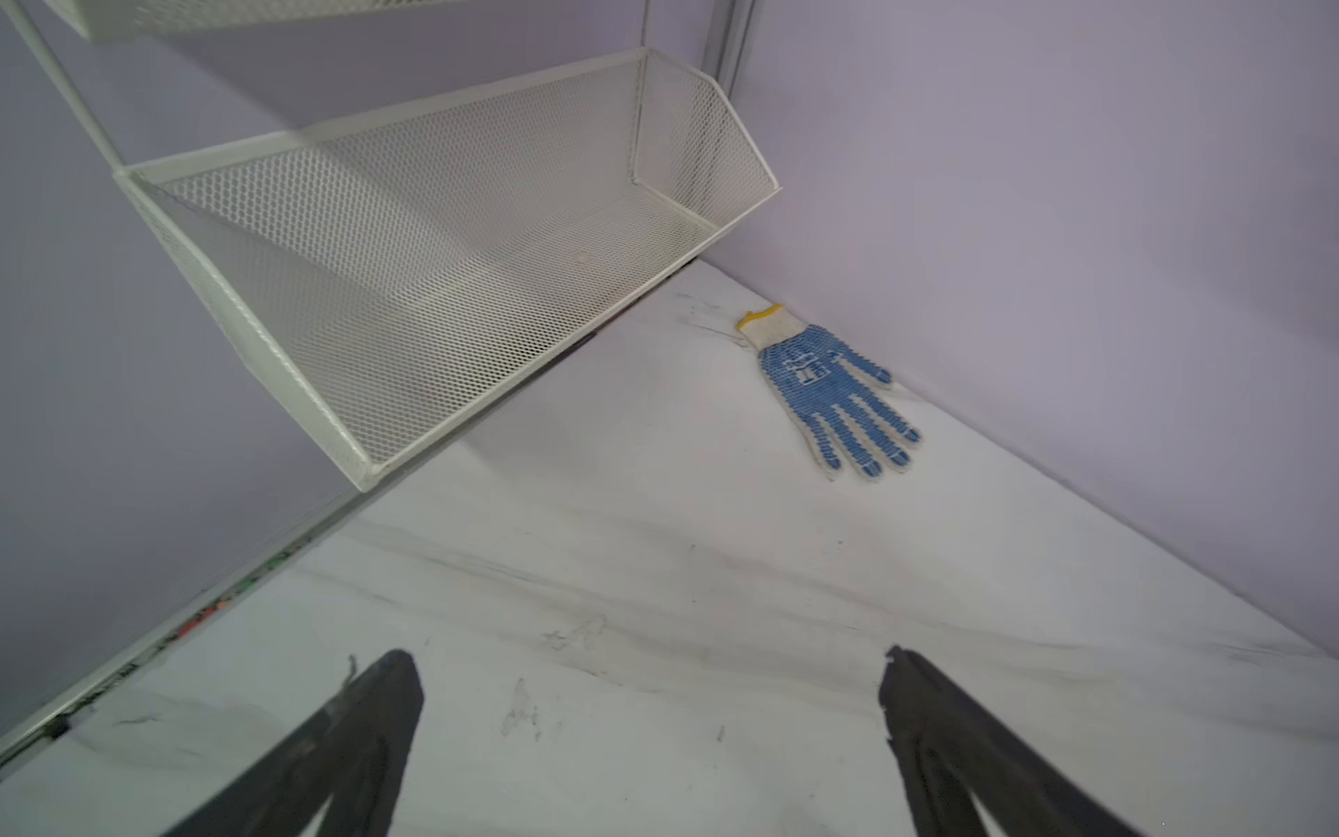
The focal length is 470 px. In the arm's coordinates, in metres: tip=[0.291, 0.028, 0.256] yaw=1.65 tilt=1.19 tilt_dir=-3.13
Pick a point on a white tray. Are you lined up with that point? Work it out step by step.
White tray: at (402, 248)
Spot straight below the gripper: (586, 790)
Gap right in the picture ≈ -0.137 m
Gap up in the picture ≈ 0.219 m
Picture right, in the arm's axes = (cos(yaw), sin(yaw)) = (cos(1.65), sin(1.65)) = (-0.079, 0.997)
Picture up, in the arm's axes = (-sin(yaw), cos(yaw)) = (-0.997, -0.079)
Move = gap right × picture right + gap up × picture up = -0.137 × (-0.079, 0.997) + 0.219 × (-0.997, -0.079) = (-0.208, -0.154) m
New position = tip + move = (0.291, 0.028) + (-0.208, -0.154) = (0.083, -0.126) m
Length of the move = √((-0.208)² + (-0.154)²) = 0.259 m
Lined up (within 0.02 m)? 0.259 ≥ 0.02, so no
